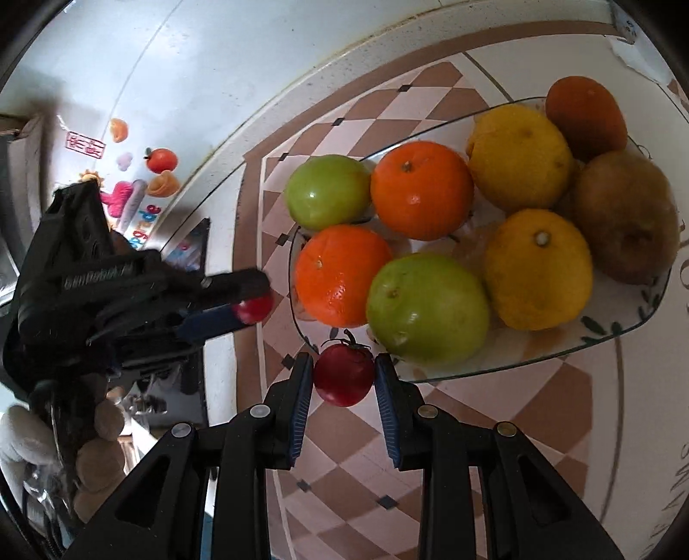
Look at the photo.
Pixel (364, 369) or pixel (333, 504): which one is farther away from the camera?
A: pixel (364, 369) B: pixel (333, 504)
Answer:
B
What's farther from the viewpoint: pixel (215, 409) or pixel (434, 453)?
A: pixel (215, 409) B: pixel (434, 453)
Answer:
A
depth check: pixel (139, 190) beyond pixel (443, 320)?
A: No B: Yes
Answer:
B
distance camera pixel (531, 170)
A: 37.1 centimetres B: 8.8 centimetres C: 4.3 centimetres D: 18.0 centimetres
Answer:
B
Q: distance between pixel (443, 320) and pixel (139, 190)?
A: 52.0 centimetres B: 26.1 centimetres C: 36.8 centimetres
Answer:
A
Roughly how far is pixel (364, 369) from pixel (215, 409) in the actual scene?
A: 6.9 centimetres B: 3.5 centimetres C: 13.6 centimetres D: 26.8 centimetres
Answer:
D
